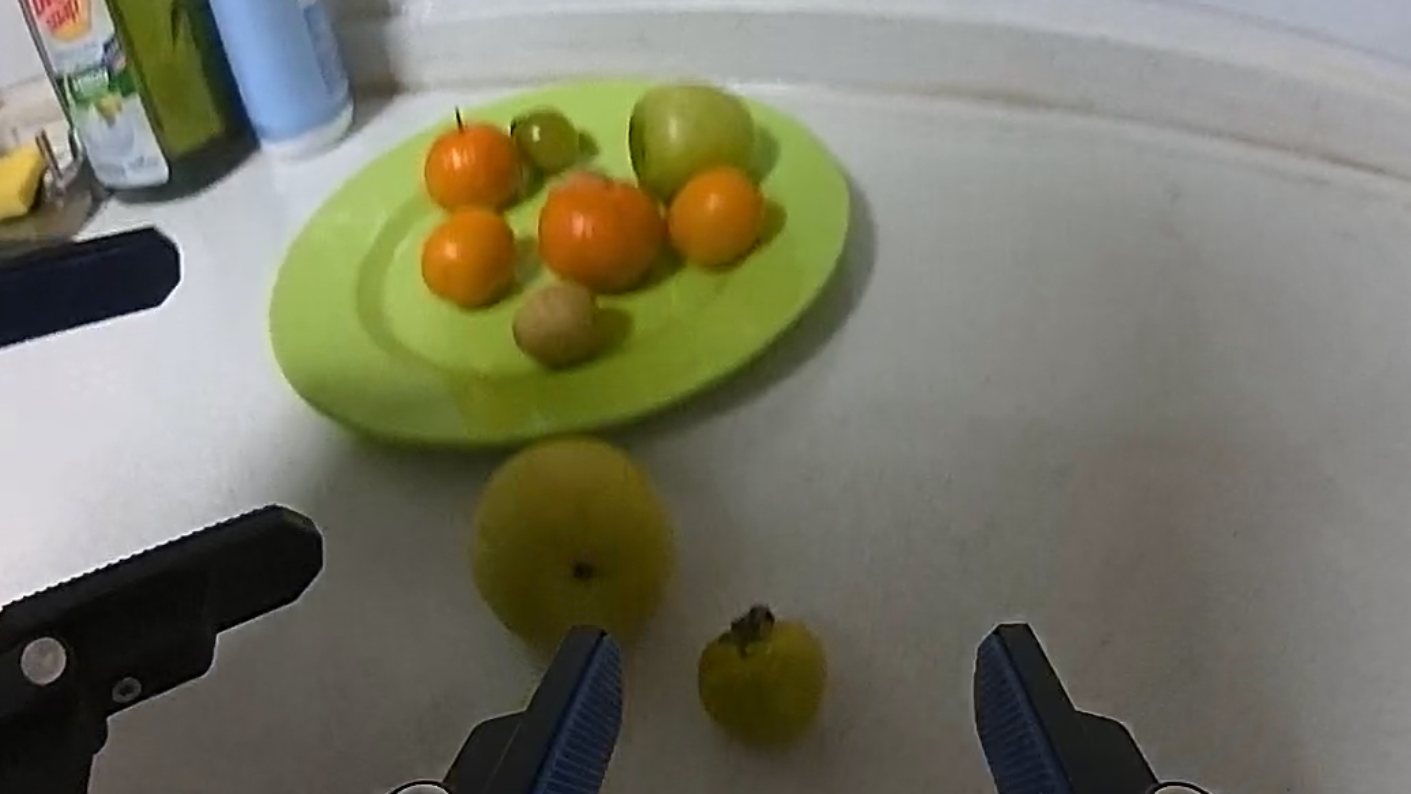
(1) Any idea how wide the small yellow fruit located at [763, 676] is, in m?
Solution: 0.028 metres
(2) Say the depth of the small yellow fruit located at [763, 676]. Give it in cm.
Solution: 17.1 centimetres
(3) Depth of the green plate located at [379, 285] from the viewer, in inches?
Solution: 11.5 inches
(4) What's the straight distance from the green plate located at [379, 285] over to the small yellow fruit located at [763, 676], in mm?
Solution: 222 millimetres
